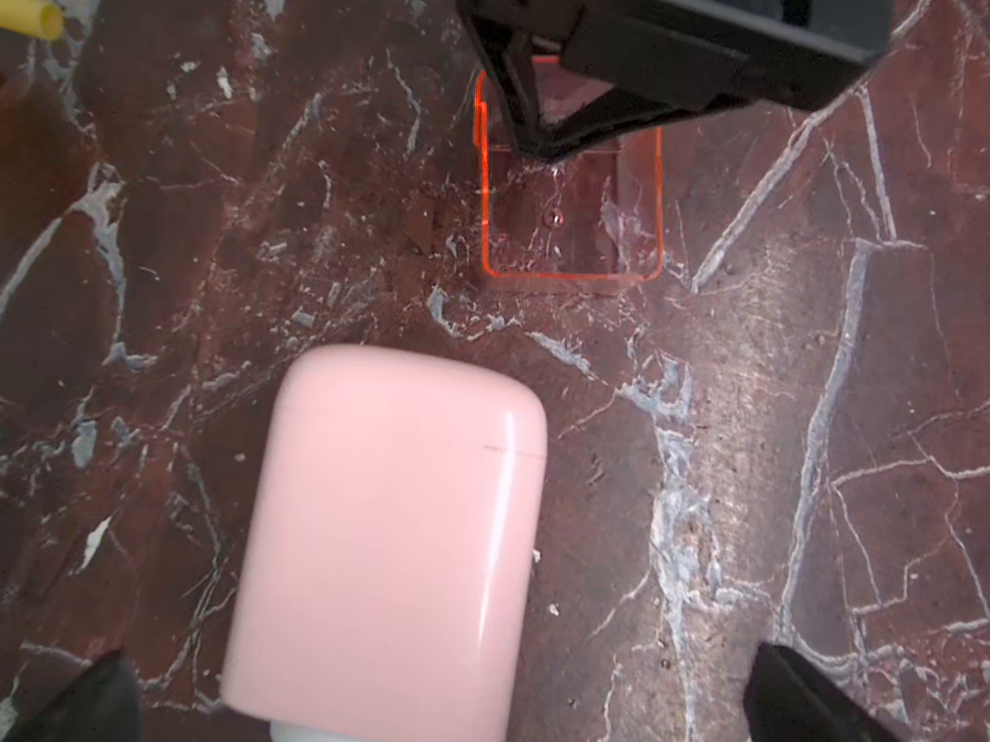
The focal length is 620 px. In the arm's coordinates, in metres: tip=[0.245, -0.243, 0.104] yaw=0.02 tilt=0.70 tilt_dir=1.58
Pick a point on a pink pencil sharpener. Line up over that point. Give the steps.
Pink pencil sharpener: pixel (388, 560)
Going straight down, the gripper lands at: (446, 646)
Error right in the image ≈ -0.011 m
Error up in the image ≈ 0.013 m
Image right, in the arm's axes = (cos(yaw), sin(yaw)) = (cos(0.02), sin(0.02)) = (1.000, 0.020)
Image up, in the arm's axes = (-sin(yaw), cos(yaw)) = (-0.020, 1.000)
Move = error right × image right + error up × image up = -0.011 × (1.000, 0.020) + 0.013 × (-0.020, 1.000) = (-0.011, 0.013) m
Target = tip + move = (0.245, -0.243) + (-0.011, 0.013) = (0.234, -0.230) m
Distance to move = √((-0.011)² + 0.013²) = 0.017 m
Lined up already (within 0.02 m)? 0.017 < 0.02, so yes
